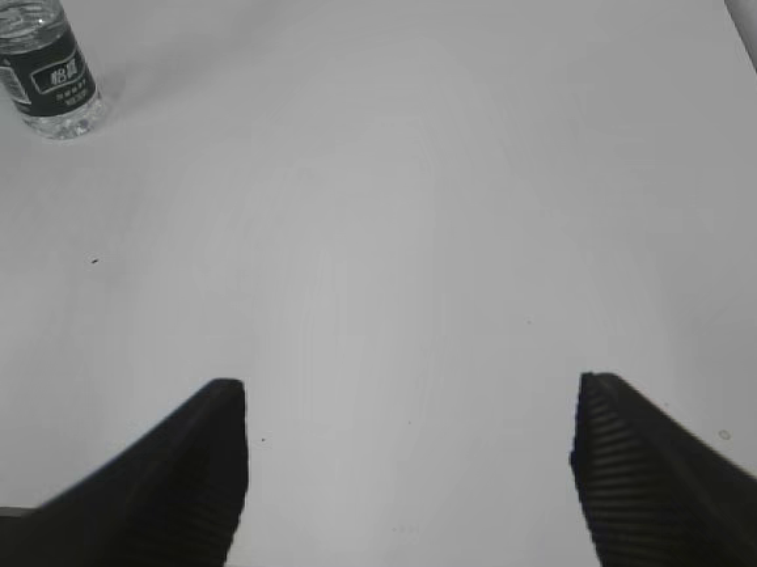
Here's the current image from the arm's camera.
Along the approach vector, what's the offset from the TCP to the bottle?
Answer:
368 millimetres
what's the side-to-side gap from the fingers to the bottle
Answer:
244 millimetres to the left
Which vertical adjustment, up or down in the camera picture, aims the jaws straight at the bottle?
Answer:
Up
